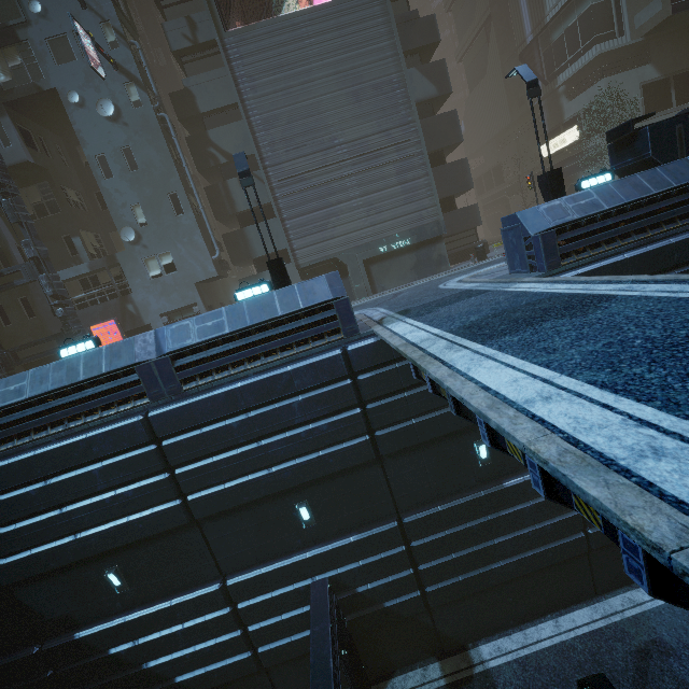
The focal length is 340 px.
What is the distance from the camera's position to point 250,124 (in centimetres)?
1866

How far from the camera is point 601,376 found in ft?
12.1

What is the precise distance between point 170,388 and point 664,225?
15853 millimetres

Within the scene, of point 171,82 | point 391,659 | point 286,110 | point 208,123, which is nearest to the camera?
point 391,659

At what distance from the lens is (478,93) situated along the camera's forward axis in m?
43.6

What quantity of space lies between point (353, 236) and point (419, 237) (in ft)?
12.9

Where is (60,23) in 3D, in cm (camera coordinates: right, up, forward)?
(-1508, 1708, 1831)

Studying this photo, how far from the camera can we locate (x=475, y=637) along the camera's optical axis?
40.9 feet

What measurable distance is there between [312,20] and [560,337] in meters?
21.8

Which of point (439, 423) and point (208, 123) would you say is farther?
point (208, 123)

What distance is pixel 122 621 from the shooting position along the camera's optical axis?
10.8 metres

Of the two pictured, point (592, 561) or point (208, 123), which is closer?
point (592, 561)

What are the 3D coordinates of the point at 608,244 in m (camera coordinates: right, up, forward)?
(8.15, 3.07, 10.62)

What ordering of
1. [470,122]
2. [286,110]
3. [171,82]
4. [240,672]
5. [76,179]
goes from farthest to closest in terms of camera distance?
[470,122] > [171,82] > [76,179] > [286,110] > [240,672]

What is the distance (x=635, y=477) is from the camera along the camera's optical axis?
7.69 ft

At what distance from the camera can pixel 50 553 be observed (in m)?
10.2

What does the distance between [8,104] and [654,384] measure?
29851 mm

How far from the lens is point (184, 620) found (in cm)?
1120

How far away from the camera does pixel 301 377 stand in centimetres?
997

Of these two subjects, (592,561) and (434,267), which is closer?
(592,561)

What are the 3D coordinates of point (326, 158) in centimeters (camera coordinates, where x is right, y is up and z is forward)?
(-100, 1041, 1931)

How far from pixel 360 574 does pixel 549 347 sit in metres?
10.2

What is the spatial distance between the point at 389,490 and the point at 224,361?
264 inches
